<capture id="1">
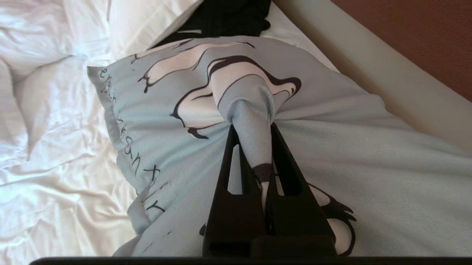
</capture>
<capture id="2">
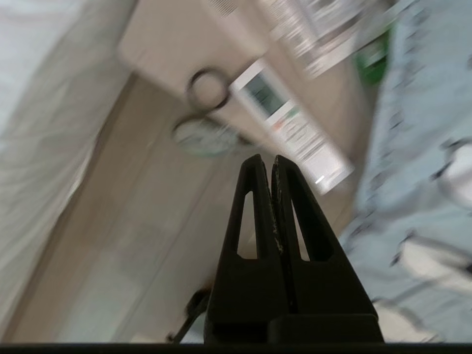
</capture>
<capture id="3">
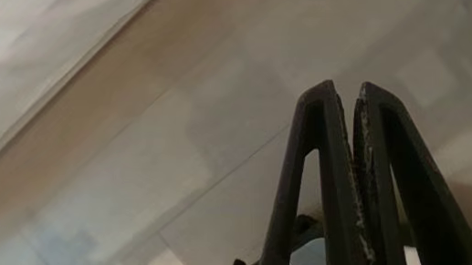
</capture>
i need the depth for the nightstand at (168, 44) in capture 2 43.8 centimeters
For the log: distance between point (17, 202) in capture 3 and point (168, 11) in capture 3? 56.0 centimeters
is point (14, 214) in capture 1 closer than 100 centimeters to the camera Yep
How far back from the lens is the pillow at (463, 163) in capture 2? 32.3 centimeters
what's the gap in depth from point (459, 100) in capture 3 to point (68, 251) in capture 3 33.3 centimeters
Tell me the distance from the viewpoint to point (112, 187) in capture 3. 126.8 centimeters
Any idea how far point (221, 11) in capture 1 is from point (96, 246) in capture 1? 73.9 centimeters
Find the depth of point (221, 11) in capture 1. 73.9 centimeters
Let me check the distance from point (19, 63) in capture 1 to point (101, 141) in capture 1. 49.7 centimeters
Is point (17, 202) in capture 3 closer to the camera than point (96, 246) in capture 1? Nope
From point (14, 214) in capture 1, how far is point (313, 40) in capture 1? 103.9 centimeters
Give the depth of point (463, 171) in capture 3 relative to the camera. 105.0 centimeters
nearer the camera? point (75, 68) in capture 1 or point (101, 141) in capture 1 Point (101, 141) in capture 1
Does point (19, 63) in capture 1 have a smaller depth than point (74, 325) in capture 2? Yep
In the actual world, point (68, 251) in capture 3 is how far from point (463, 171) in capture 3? 85.6 centimeters
